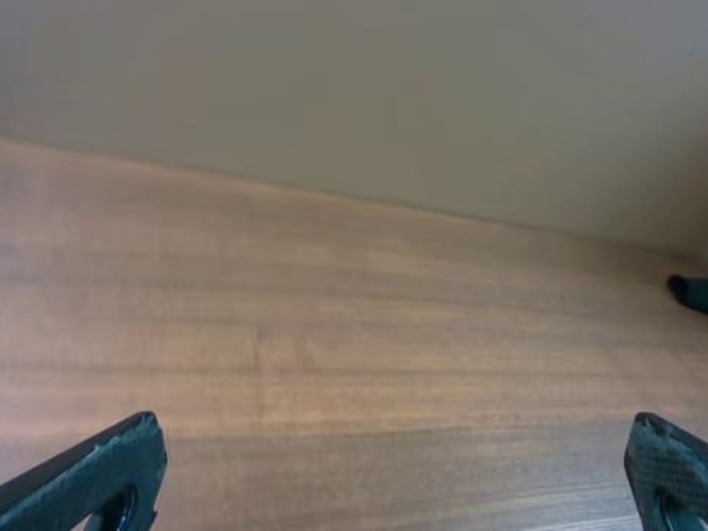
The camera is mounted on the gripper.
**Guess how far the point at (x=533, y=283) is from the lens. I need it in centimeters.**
59 cm.

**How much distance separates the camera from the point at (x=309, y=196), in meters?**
Close to 0.62 m.

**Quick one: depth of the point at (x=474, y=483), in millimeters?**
I'd say 309 mm.

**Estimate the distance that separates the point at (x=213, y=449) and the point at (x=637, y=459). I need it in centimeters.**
roughly 25 cm

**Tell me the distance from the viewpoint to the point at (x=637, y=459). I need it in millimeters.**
Somewhere near 86 mm.

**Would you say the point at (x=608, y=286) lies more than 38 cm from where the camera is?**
Yes.

